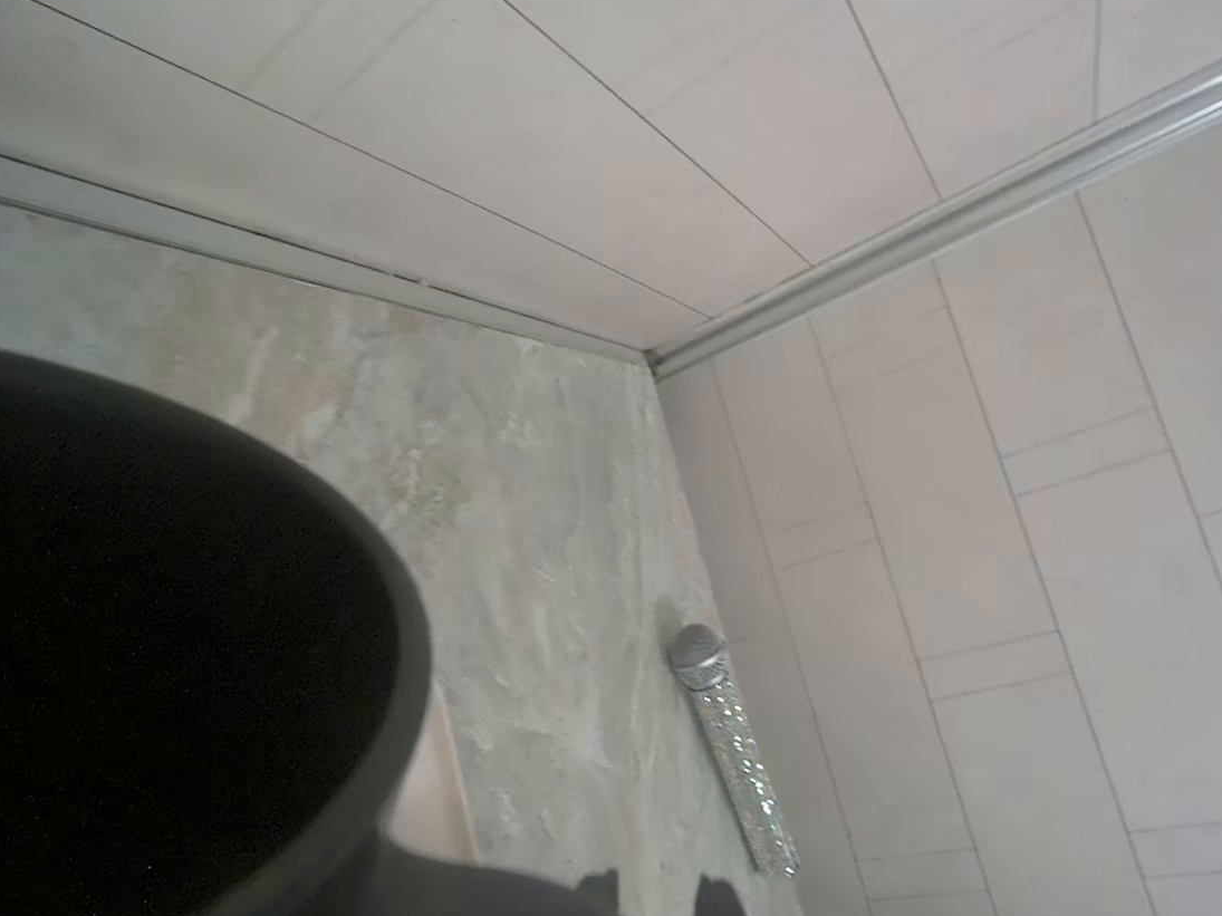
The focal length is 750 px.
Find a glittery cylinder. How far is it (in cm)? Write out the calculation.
Position in the image: (701, 649)
Opposite edges: (686, 626), (790, 875)
Apparent span = √((790 - 686)² + (875 - 626)²) = 270 px
Actual span ≈ 23.7 cm
Distance = focal length × actual span / apparent span = 750 × 23.7 / 270 = 65.8 cm
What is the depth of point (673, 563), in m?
0.723
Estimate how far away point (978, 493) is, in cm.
71.9
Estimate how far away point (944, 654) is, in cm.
73.3
